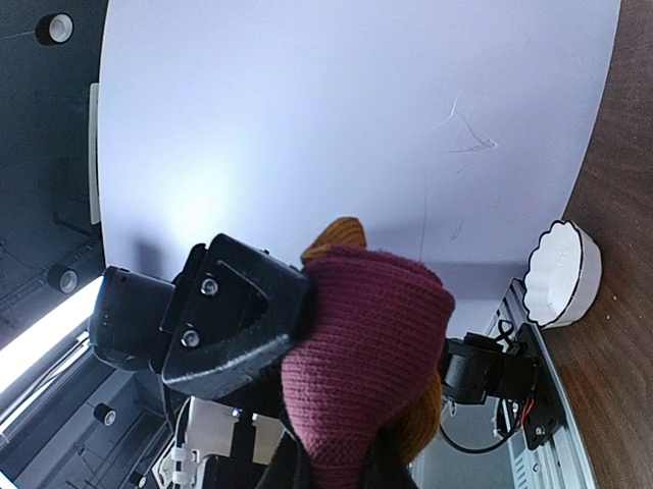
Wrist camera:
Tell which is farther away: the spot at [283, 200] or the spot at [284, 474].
the spot at [283, 200]
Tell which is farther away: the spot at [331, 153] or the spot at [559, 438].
the spot at [331, 153]
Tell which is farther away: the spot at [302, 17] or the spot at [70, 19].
the spot at [70, 19]
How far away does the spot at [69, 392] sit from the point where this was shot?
approximately 235.1cm
